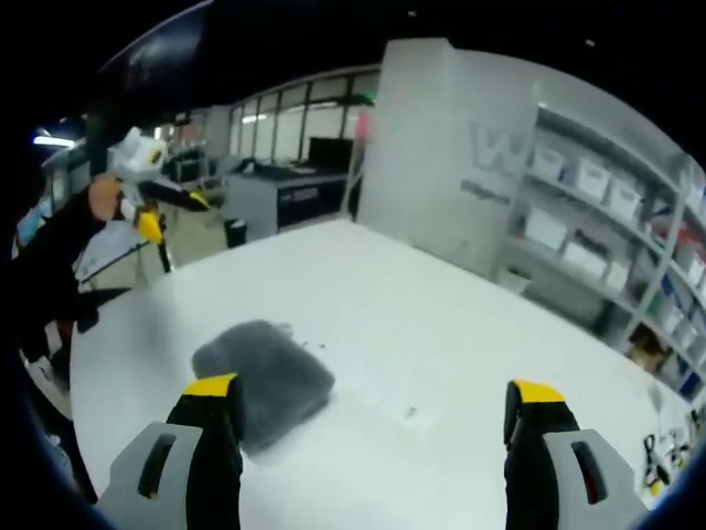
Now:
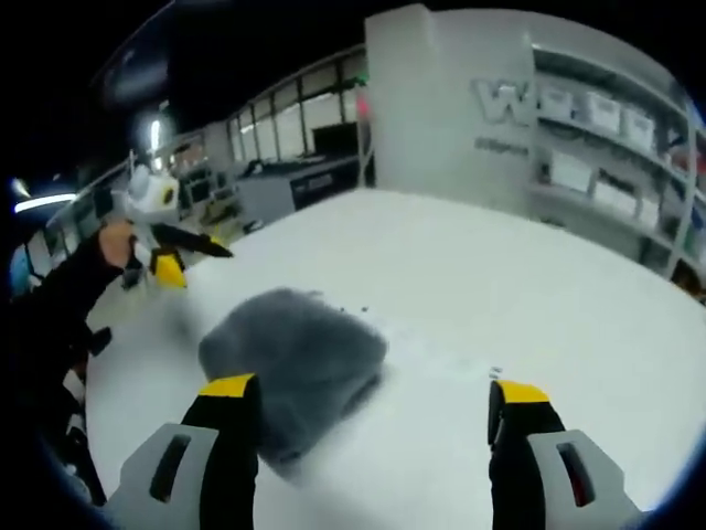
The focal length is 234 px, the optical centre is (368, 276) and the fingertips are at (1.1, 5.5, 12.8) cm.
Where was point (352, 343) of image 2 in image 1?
[308, 373]
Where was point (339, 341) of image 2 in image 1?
[298, 370]
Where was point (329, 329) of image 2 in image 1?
[292, 358]
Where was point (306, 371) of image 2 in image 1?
[274, 389]
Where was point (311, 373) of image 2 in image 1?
[277, 391]
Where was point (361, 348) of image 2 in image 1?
[313, 378]
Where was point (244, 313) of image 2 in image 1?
[228, 337]
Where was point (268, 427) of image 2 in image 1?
[245, 424]
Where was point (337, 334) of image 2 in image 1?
[297, 363]
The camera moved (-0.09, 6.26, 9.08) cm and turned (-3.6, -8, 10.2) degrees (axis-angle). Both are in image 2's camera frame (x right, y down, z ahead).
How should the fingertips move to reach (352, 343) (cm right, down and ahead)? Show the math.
Match in image 1: (308, 373)
Lens distortion: too large to triangulate
Depth by eye ≈ 22.2 cm
Right of the camera ≈ -1.6 cm
Down from the camera ≈ 6.6 cm
Offset = (right, down, depth) - fingertips = (-1.6, 6.6, 22.2) - (1.1, 5.5, 12.8) = (-2.7, 1.1, 9.4) cm
Between the fingers? no
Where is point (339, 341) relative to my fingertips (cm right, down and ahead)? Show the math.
Match in image 1: (298, 370)
Lens distortion: too large to triangulate
Depth by eye ≈ 22.3 cm
Right of the camera ≈ -2.9 cm
Down from the camera ≈ 6.5 cm
Offset = (right, down, depth) - fingertips = (-2.9, 6.5, 22.3) - (1.1, 5.5, 12.8) = (-4.0, 1.0, 9.5) cm
Between the fingers? no
